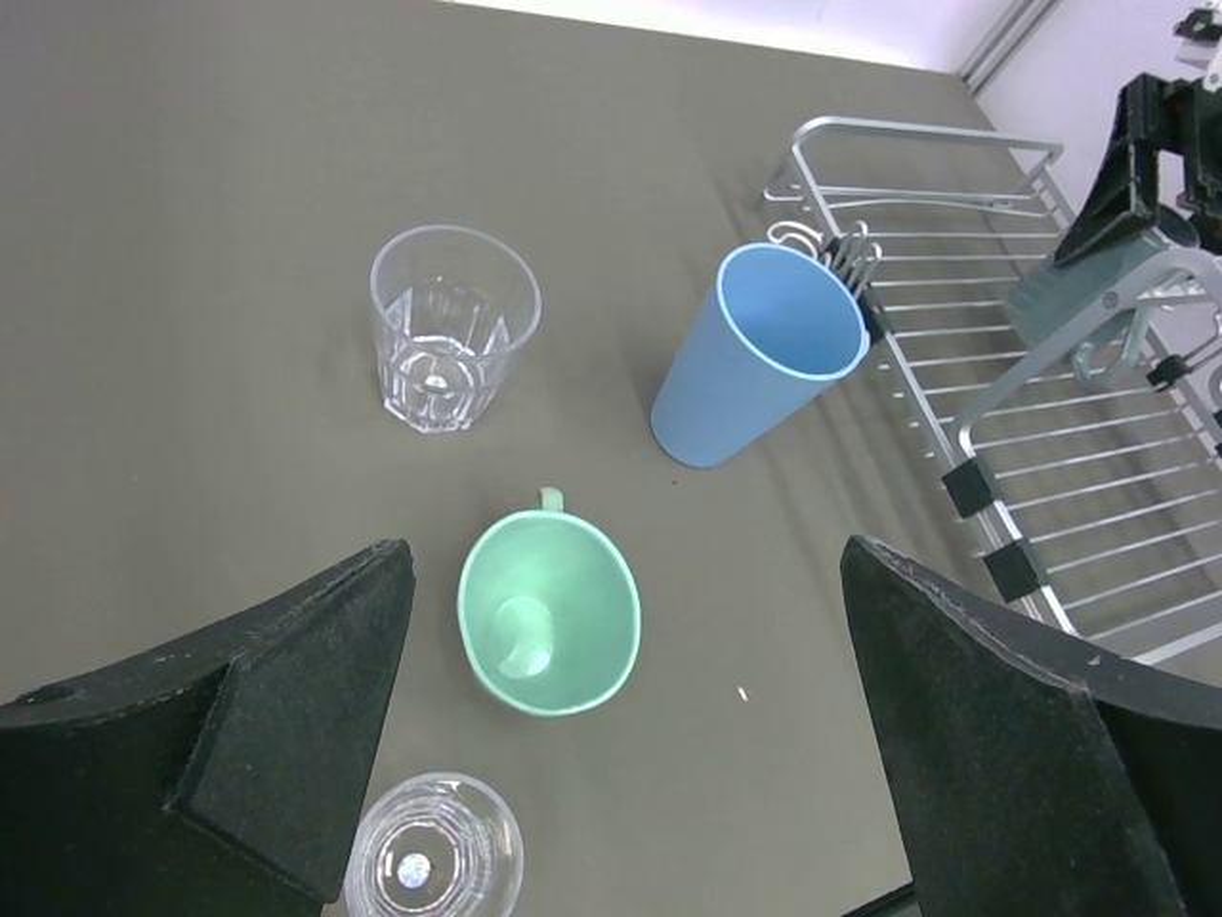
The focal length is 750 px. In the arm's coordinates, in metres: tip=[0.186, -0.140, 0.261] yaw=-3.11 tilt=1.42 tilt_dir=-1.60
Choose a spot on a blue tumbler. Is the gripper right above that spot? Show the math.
Blue tumbler: pixel (778, 329)
Going straight down, the gripper lands at: (448, 753)
Error right in the image ≈ 0.152 m
Error up in the image ≈ 0.231 m
Image right, in the arm's axes = (cos(yaw), sin(yaw)) = (cos(-3.11), sin(-3.11)) = (-1.000, -0.032)
Image up, in the arm's axes = (-sin(yaw), cos(yaw)) = (0.032, -1.000)
Move = error right * image right + error up * image up = 0.152 * (-1.000, -0.032) + 0.231 * (0.032, -1.000) = (-0.145, -0.236) m
Target = tip + move = (0.186, -0.140) + (-0.145, -0.236) = (0.041, -0.376) m
Distance to move = sqrt((-0.145)^2 + (-0.236)^2) = 0.277 m
Lined up (within 0.02 m)? 0.277 >= 0.02, so no
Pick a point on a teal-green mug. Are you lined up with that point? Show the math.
Teal-green mug: pixel (548, 602)
Going straight down, the gripper lands at: (448, 753)
Error right in the image ≈ 0.041 m
Error up in the image ≈ 0.077 m
Image right, in the arm's axes = (cos(yaw), sin(yaw)) = (cos(-3.11), sin(-3.11)) = (-1.000, -0.032)
Image up, in the arm's axes = (-sin(yaw), cos(yaw)) = (0.032, -1.000)
Move = error right * image right + error up * image up = 0.041 * (-1.000, -0.032) + 0.077 * (0.032, -1.000) = (-0.039, -0.078) m
Target = tip + move = (0.186, -0.140) + (-0.039, -0.078) = (0.147, -0.218) m
Distance to move = sqrt((-0.039)^2 + (-0.078)^2) = 0.087 m
Lined up (within 0.02 m)? 0.087 >= 0.02, so no
